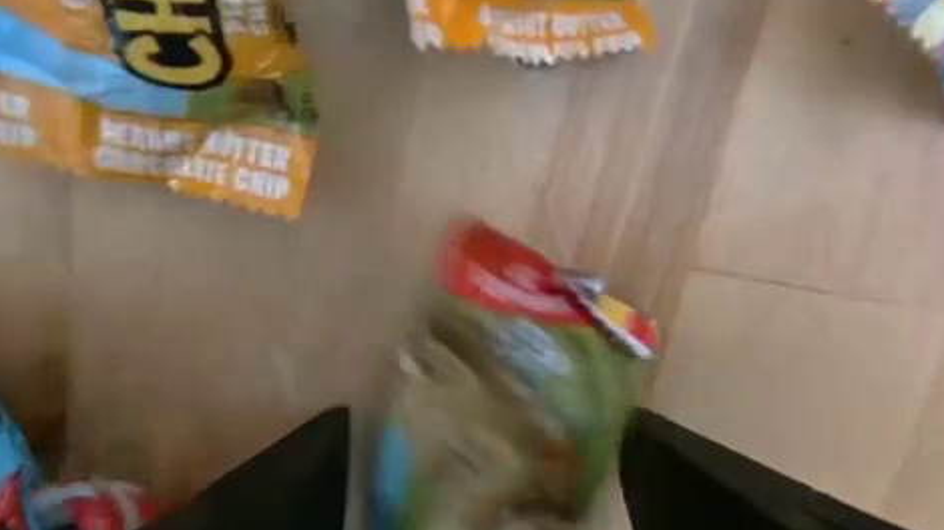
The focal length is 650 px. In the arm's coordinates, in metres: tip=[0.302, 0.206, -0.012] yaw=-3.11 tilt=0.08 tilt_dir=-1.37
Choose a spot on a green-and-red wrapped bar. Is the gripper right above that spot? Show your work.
Green-and-red wrapped bar: pixel (513, 410)
Going straight down, the gripper lands at: (481, 431)
Offset right in the picture ≈ 0.003 m
Offset up in the picture ≈ 0.010 m
Picture right, in the arm's axes = (cos(yaw), sin(yaw)) = (cos(-3.11), sin(-3.11)) = (-1.000, -0.032)
Picture up, in the arm's axes = (-sin(yaw), cos(yaw)) = (0.032, -1.000)
Move = offset right × picture right + offset up × picture up = 0.003 × (-1.000, -0.032) + 0.010 × (0.032, -1.000) = (-0.003, -0.010) m
Goal = tip + move = (0.302, 0.206) + (-0.003, -0.010) = (0.299, 0.196) m
Distance to move = √((-0.003)² + (-0.010)²) = 0.010 m
Lined up (within 0.02 m)? 0.010 < 0.02, so yes
